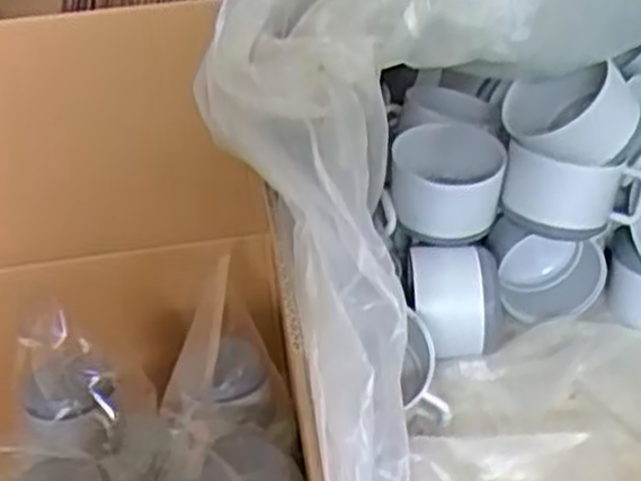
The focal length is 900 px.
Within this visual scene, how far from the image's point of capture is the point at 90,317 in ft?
3.654

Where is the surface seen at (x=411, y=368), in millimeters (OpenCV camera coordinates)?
(69, 97, 681)

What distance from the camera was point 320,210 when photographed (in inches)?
20.26

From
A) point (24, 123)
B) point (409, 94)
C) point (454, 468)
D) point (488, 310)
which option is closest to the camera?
point (454, 468)

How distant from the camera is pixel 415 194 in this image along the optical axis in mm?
709

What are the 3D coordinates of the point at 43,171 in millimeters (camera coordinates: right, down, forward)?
(-372, -93, 1232)

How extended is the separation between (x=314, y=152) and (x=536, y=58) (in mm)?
169

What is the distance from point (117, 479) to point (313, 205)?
477 millimetres

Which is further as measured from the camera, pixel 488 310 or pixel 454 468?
pixel 488 310

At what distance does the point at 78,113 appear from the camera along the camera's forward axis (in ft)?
3.656

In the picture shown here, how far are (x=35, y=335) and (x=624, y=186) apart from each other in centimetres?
56.1

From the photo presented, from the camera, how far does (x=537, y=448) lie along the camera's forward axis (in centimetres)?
59.8

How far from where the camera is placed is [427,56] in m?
0.562

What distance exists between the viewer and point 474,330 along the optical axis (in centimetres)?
67.8

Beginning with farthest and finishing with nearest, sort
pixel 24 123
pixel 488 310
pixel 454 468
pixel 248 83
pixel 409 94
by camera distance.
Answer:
pixel 24 123 > pixel 409 94 > pixel 488 310 > pixel 454 468 > pixel 248 83

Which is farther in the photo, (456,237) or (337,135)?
(456,237)

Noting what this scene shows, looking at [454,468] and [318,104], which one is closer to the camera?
[318,104]

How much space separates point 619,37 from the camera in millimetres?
609

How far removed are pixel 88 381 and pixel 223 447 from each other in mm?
151

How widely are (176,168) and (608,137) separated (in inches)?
26.20

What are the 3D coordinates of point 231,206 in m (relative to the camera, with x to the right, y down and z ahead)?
(-0.120, -0.046, 1.229)

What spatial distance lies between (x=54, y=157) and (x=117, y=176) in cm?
8.4

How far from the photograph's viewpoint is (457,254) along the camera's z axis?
2.353ft
